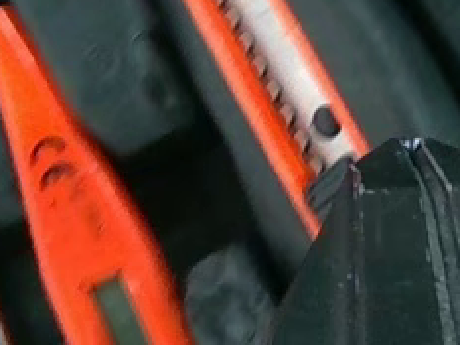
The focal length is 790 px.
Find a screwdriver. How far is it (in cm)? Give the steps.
Position in the image: (101, 263)
Opposite edges: (40, 268), (147, 225)
Size in the image = sqrt((147 - 40)^2 + (268 - 225)^2) = 115 px
Actual size ≈ 1.7 cm
Depth = focal length * actual size / size in the image = 790 * 1.7 / 115 = 11.7 cm
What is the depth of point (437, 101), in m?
0.115
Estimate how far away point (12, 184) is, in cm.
12.9
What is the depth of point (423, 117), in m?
0.112
